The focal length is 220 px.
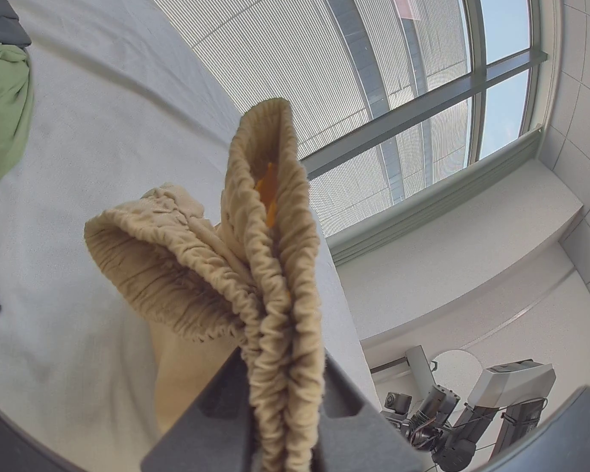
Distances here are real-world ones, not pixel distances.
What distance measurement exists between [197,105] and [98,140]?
0.388 metres

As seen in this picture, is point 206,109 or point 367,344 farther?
point 367,344

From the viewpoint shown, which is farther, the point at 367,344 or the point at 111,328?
the point at 367,344

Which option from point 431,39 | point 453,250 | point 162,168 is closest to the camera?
point 162,168

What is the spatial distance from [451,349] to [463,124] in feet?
7.172

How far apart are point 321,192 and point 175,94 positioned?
52.20 inches

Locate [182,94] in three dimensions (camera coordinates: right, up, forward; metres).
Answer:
(-0.271, 0.346, 0.435)

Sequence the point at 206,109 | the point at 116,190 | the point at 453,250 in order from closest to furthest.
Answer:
the point at 116,190, the point at 206,109, the point at 453,250

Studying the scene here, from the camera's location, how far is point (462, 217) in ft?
6.155

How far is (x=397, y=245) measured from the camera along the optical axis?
2059 mm

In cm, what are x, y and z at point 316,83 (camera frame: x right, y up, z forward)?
(13.6, 84.4, 107.1)

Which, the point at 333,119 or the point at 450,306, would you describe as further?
the point at 450,306

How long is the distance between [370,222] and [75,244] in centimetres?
191.1

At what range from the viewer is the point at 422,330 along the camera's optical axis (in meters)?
2.186

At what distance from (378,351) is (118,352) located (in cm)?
267.4

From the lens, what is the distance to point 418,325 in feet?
6.667

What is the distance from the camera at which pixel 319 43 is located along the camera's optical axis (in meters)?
0.889

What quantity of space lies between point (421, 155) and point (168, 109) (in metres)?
1.799

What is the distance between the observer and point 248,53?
85.7 centimetres

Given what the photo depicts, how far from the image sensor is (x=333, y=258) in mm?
2083

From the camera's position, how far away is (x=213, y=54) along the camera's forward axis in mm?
813

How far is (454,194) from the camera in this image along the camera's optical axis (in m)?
1.783

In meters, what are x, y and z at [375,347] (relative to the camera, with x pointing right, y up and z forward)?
(0.917, -1.250, 2.306)
